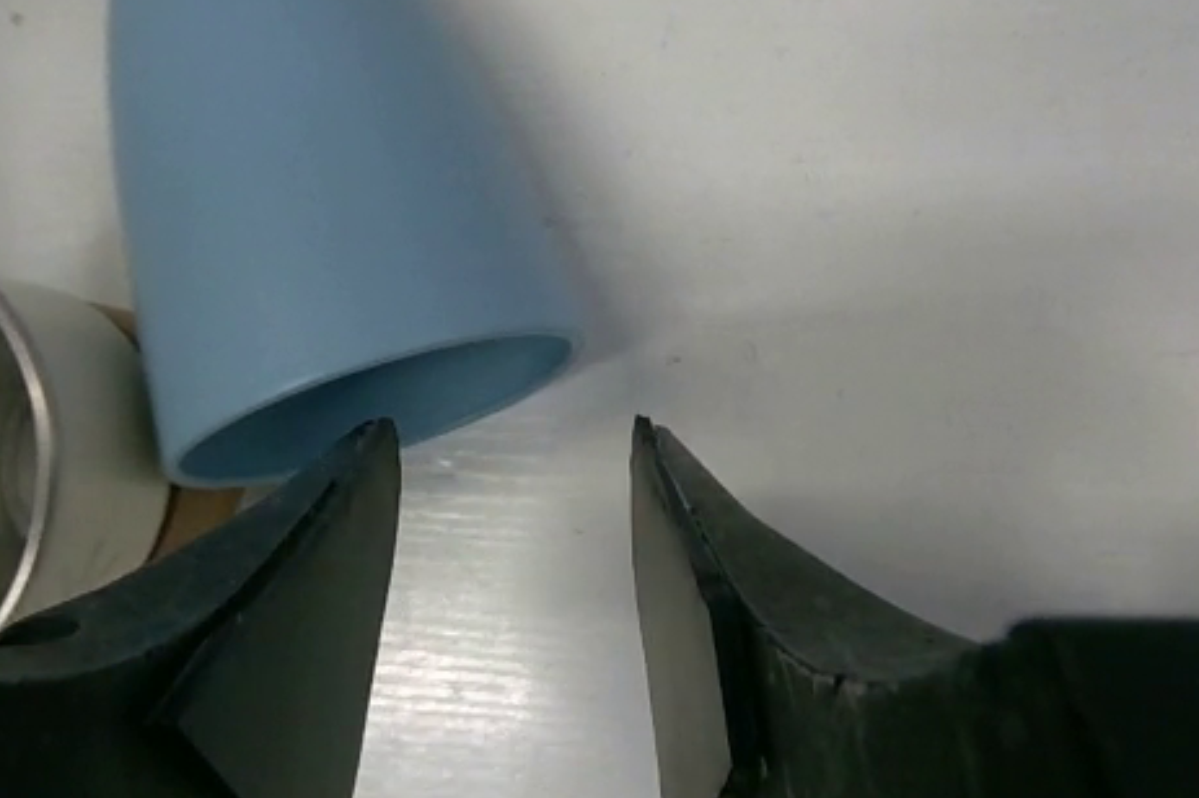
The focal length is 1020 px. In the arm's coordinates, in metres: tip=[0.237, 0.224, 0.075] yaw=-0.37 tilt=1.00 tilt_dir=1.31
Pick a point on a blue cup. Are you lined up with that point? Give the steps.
Blue cup: pixel (345, 260)
Where the gripper would land if lowered straight down: (582, 448)
Offset right in the image ≈ -0.023 m
Offset up in the image ≈ 0.027 m
Image right, in the arm's axes = (cos(yaw), sin(yaw)) = (cos(-0.37), sin(-0.37)) = (0.932, -0.362)
Image up, in the arm's axes = (-sin(yaw), cos(yaw)) = (0.362, 0.932)
Move = offset right × image right + offset up × image up = -0.023 × (0.932, -0.362) + 0.027 × (0.362, 0.932) = (-0.012, 0.033) m
Goal = tip + move = (0.237, 0.224) + (-0.012, 0.033) = (0.225, 0.257) m
Distance to move = √((-0.012)² + 0.033²) = 0.035 m
Lined up (within 0.02 m)? 0.035 ≥ 0.02, so no
